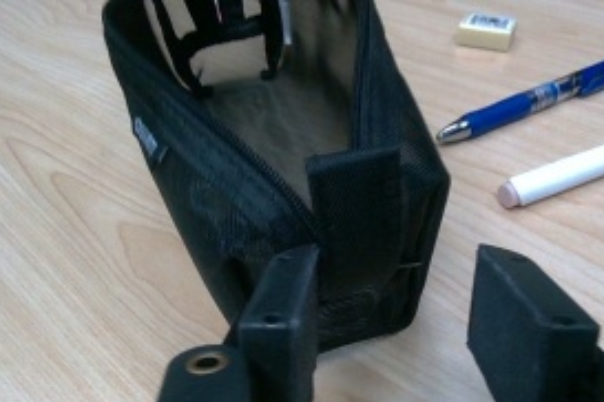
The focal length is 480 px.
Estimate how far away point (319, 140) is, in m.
0.23
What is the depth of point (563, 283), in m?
0.17
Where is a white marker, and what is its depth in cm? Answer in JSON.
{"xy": [585, 166], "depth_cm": 20.4}
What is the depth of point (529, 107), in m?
0.24
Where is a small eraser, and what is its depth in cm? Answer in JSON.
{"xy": [485, 29], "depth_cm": 29.1}
